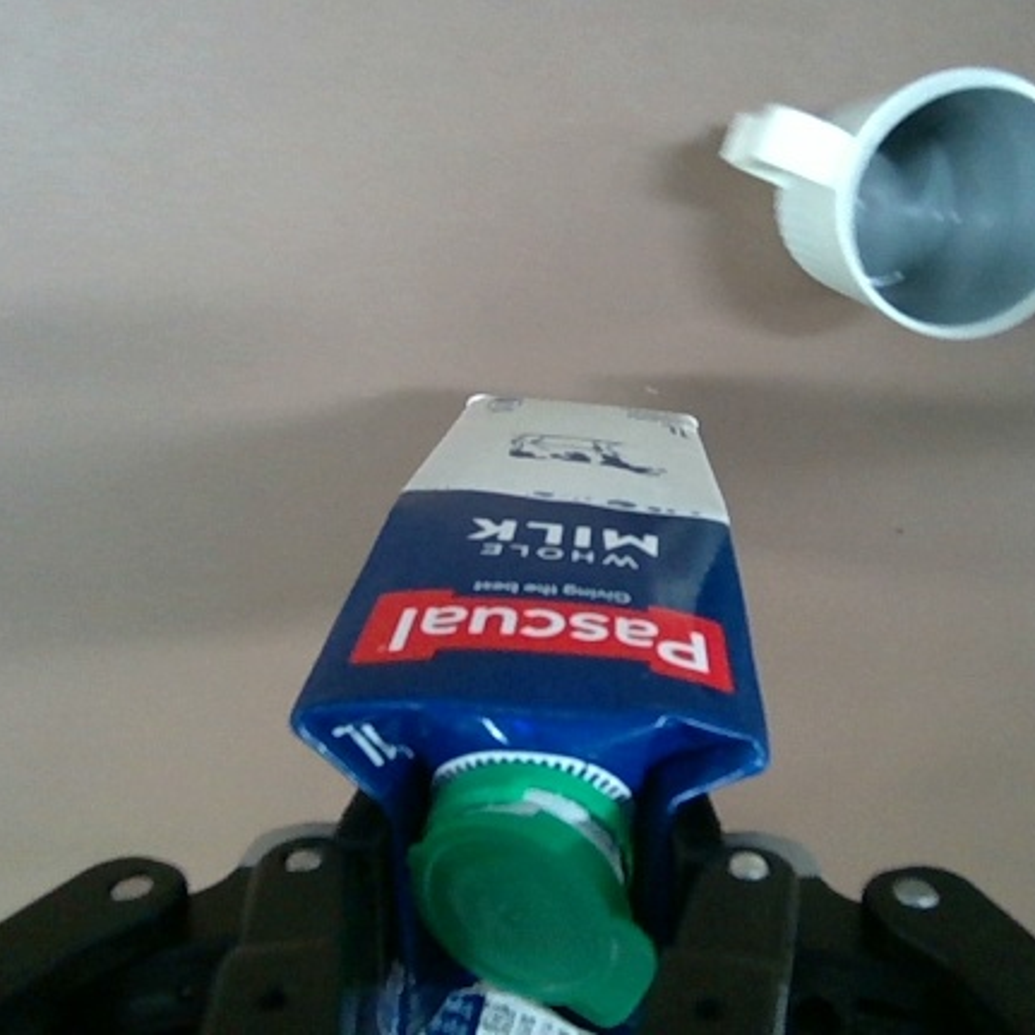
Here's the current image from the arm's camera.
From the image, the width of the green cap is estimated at 2.8 cm.
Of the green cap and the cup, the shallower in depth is the green cap.
